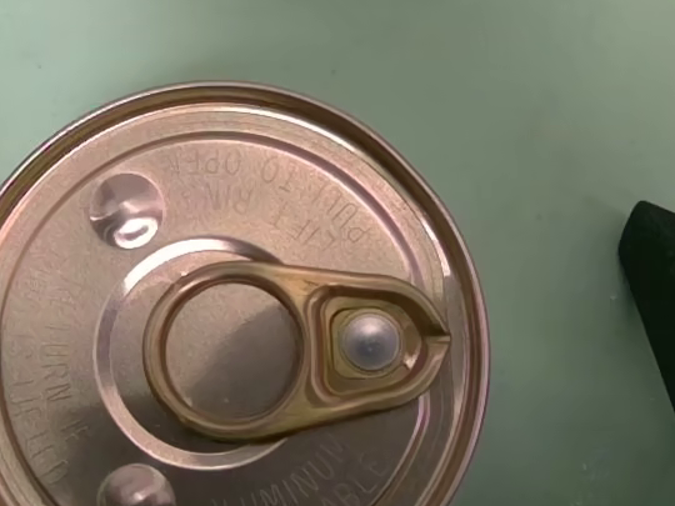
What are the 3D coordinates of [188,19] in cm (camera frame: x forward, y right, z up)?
(12.9, -2.4, 3.7)

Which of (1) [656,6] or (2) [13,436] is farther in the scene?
(1) [656,6]

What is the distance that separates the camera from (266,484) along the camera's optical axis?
0.09 meters

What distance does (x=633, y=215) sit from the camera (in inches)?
4.71

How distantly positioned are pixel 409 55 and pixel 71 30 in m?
0.06

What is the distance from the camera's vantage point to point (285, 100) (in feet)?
0.29

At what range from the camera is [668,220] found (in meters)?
0.11

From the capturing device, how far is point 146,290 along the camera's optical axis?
0.273 ft

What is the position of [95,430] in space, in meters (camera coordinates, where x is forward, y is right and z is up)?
(0.087, -0.027, -0.020)

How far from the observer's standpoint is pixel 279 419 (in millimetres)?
81

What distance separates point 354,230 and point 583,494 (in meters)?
0.06

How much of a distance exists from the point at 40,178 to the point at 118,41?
5.2 cm

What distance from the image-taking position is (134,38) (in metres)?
0.13

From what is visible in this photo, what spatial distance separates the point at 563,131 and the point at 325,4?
0.04m

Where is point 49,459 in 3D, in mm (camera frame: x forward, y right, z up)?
(87, -32, -23)

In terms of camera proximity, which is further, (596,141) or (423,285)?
(596,141)

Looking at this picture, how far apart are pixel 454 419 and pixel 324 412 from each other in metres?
0.01

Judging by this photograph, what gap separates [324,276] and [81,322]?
26mm

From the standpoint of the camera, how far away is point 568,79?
12.6cm

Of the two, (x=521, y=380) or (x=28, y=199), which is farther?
(x=521, y=380)

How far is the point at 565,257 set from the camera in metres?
0.12
